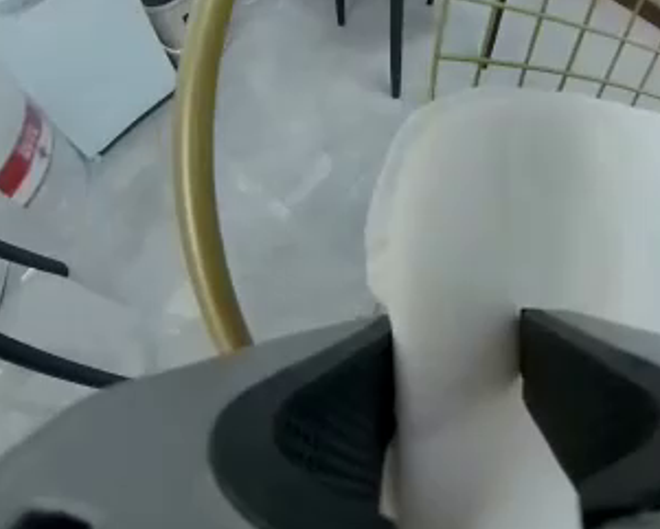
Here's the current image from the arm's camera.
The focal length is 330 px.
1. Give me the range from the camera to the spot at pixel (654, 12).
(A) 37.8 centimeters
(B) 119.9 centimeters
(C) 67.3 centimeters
(C) 67.3 centimeters
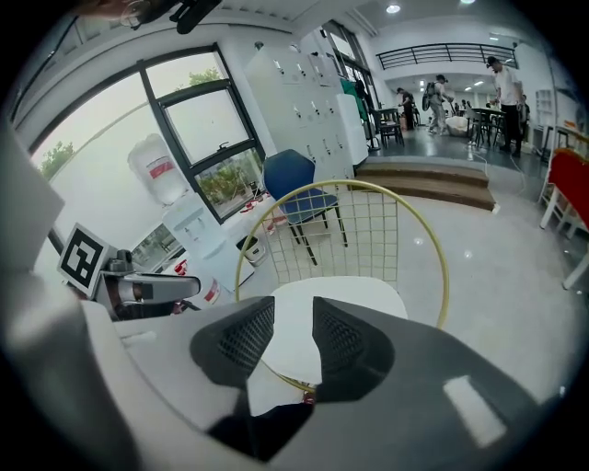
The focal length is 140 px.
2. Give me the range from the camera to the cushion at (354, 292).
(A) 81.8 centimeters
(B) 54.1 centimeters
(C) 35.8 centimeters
(C) 35.8 centimeters
